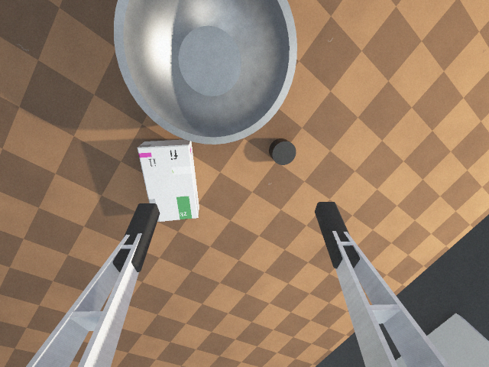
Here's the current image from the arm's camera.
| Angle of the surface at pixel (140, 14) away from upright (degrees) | 18 |
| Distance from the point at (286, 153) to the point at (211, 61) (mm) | 91 |
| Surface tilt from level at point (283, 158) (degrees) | 0 |
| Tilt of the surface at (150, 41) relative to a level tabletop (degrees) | 53 |
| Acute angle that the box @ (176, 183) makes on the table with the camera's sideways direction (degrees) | 89 |
